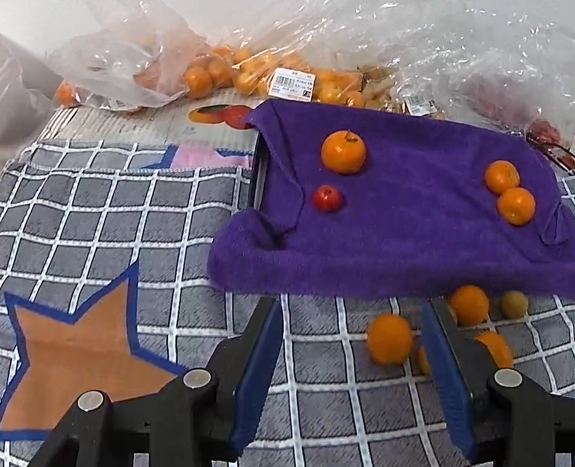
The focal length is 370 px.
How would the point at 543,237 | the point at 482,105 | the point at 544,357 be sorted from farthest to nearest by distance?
the point at 482,105 → the point at 543,237 → the point at 544,357

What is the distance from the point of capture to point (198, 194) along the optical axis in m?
0.333

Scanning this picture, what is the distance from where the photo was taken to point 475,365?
3.05 inches

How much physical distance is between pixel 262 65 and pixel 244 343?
1.346 feet

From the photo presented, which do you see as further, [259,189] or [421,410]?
[259,189]

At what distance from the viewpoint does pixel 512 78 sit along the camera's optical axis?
1.157ft

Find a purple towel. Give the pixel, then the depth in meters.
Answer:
(407, 228), 0.325 meters

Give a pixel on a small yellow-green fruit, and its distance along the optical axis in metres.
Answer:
[514, 304], 0.266 metres

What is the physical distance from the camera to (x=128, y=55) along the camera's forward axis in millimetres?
307

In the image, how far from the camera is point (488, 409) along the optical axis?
0.067m

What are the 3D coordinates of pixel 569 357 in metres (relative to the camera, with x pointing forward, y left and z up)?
(0.245, -0.242, -0.117)

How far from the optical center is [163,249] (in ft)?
0.966

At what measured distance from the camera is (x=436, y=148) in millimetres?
398

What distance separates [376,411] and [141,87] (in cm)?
36.5

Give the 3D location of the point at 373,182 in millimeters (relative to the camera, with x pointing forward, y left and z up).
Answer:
(359, -85, 51)

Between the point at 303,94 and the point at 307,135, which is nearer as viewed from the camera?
the point at 307,135

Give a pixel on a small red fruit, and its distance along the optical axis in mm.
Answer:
(328, 197), 319 mm

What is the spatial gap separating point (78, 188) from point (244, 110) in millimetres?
214

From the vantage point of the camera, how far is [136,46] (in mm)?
299

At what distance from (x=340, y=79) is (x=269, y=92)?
0.089 m
